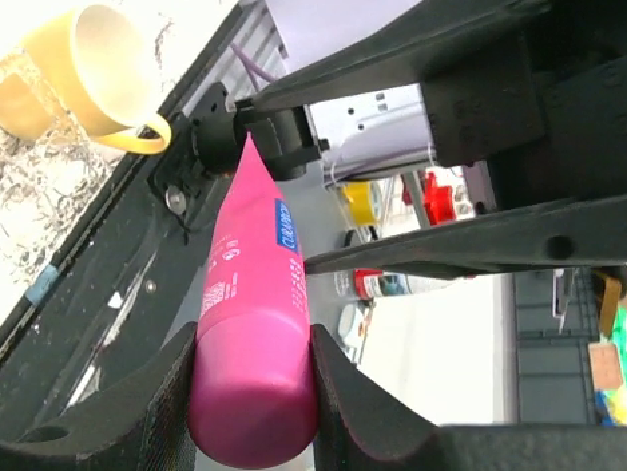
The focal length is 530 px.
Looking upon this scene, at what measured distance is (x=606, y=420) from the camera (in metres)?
2.315

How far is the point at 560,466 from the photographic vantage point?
1.28 inches

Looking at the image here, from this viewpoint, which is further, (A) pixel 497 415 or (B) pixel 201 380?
(A) pixel 497 415

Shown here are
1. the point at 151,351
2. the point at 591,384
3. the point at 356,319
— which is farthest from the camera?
the point at 591,384

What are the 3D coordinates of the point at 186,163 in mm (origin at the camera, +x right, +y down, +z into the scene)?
(-137, -76, 560)

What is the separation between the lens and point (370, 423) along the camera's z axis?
7.8 cm

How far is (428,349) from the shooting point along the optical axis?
276.6 cm

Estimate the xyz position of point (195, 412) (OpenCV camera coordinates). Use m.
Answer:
(-0.024, 0.036, 0.104)

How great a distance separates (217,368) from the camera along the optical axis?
10.6 cm

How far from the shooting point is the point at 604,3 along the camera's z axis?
16.0cm

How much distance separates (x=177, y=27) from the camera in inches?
23.24

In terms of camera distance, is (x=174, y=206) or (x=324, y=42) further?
(x=324, y=42)

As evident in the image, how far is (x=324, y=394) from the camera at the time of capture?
95 millimetres

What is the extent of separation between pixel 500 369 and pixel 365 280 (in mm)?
1937

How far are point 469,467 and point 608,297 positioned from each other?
2889mm

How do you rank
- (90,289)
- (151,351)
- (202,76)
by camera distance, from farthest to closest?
(202,76), (151,351), (90,289)

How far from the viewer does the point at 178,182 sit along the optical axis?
0.545 metres

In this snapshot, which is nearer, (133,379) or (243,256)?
(133,379)

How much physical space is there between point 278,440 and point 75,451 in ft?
0.179

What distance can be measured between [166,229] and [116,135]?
0.141 metres

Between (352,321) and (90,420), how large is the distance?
0.844 metres

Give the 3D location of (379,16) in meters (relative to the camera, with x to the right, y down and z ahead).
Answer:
(0.092, -0.311, 0.772)

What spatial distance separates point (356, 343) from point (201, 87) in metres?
0.504
